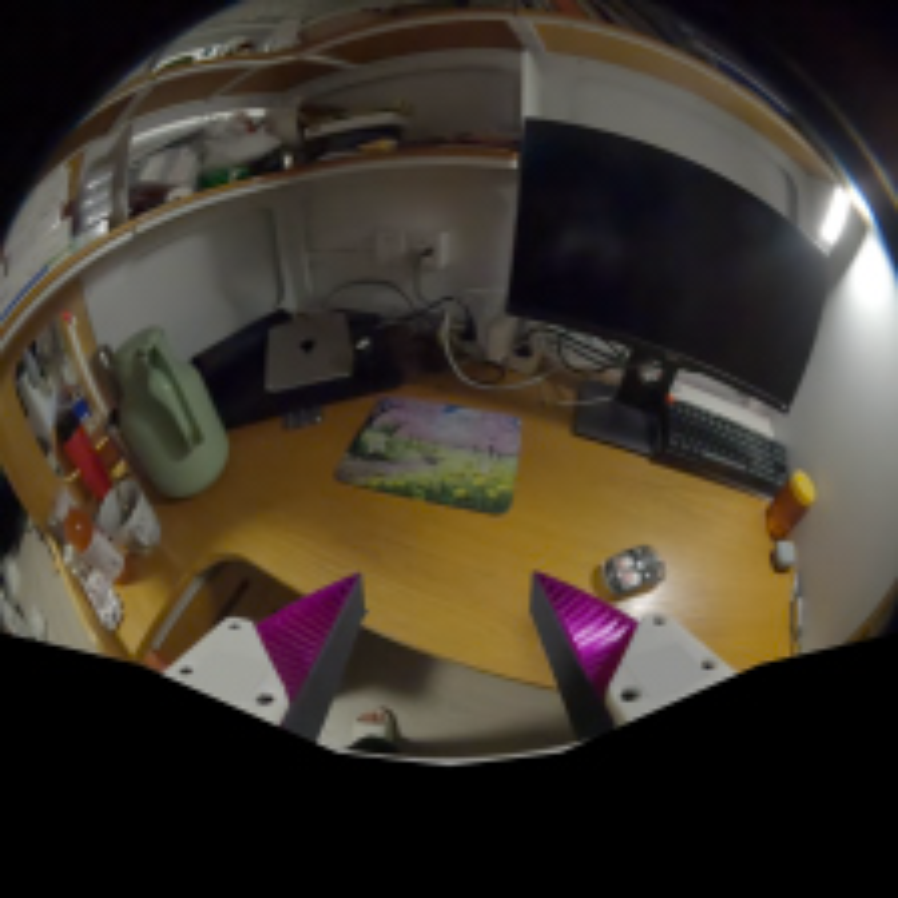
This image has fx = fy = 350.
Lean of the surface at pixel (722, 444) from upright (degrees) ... 76
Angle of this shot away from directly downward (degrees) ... 45
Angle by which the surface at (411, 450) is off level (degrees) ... 0
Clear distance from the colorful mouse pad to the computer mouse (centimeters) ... 15.4
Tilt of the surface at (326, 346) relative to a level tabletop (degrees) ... 6
